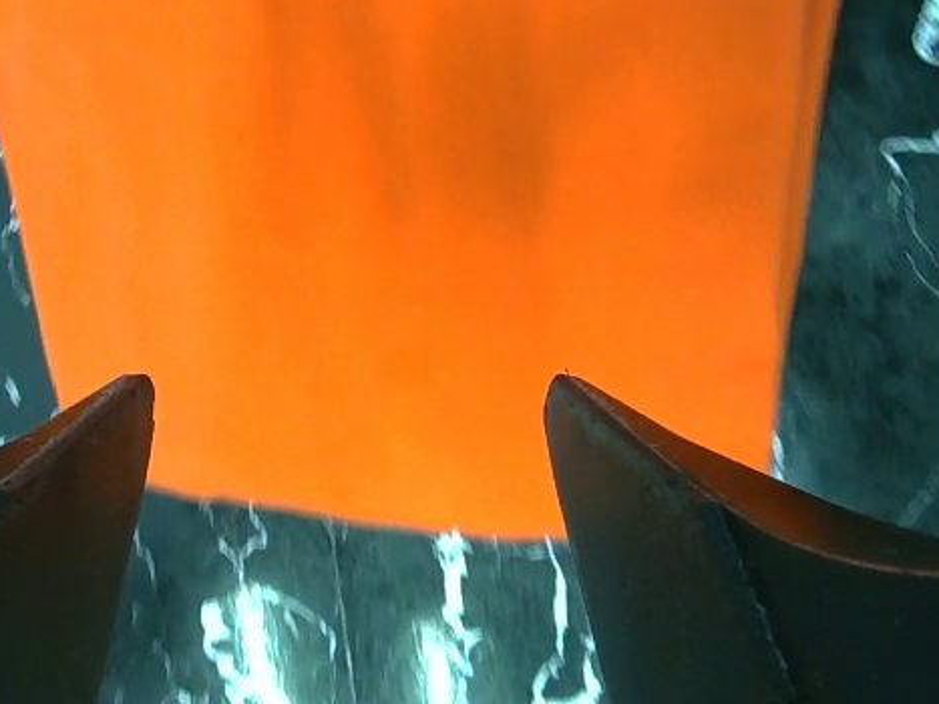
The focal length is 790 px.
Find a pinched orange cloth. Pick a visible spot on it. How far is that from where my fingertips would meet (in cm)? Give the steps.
Where the fingertips would meet: at (346, 397), depth ~ 14.9 cm
Pinched orange cloth: at (403, 113), depth ~ 19.1 cm
Ahead = object depth - fingertip depth = 19.1 - 14.9 = 4.2 cm
Right of the fingertips ~ 1.3 cm
Down from the fingertips ~ -6.3 cm
Distance = sqrt(ahead**2 + right**2 + down**2) = sqrt(4.2**2 + 1.3**2 + (-6.3)**2) = 7.7 cm
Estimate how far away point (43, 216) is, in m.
0.24
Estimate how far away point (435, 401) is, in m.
0.21
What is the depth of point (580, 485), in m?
0.13
